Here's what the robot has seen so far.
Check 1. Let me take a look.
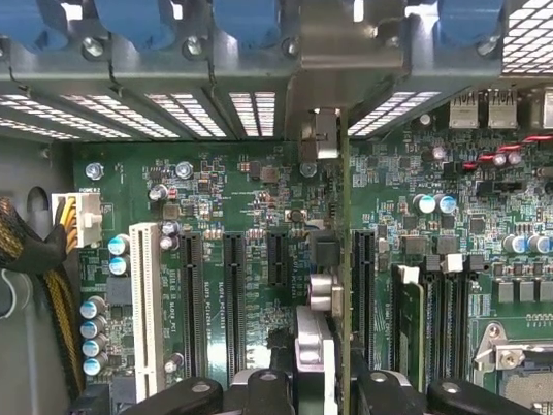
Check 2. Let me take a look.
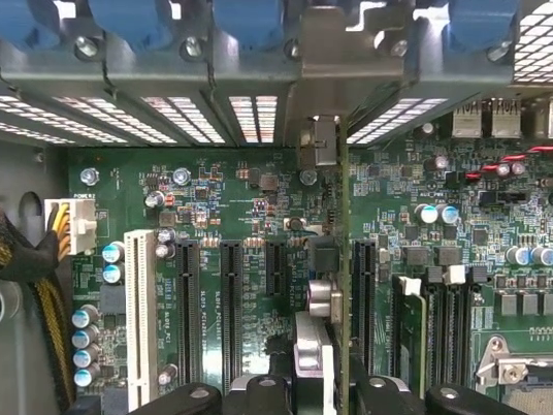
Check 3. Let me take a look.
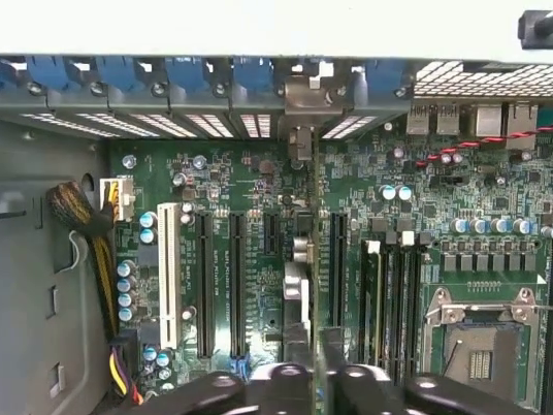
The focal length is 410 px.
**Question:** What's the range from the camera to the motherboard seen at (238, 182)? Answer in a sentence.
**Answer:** The distance from the camera to the motherboard seen at (238, 182) is 0.248 m.

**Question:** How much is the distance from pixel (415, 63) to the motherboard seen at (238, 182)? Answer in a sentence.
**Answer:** In the real scene, pixel (415, 63) and the motherboard seen at (238, 182) are separated by 0.139 m, point to point.

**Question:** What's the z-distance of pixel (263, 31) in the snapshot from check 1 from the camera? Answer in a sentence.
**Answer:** The distance from the camera to pixel (263, 31) in the snapshot from check 1 is 0.078 m.

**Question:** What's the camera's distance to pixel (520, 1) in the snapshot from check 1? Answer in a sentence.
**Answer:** Along the camera's viewing axis, pixel (520, 1) in the snapshot from check 1 is 0.095 m out.

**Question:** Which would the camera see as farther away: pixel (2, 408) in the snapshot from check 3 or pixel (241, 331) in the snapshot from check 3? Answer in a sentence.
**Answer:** Given pixel (2, 408) in the snapshot from check 3 and pixel (241, 331) in the snapshot from check 3, the farther one from the lens is pixel (241, 331) in the snapshot from check 3.

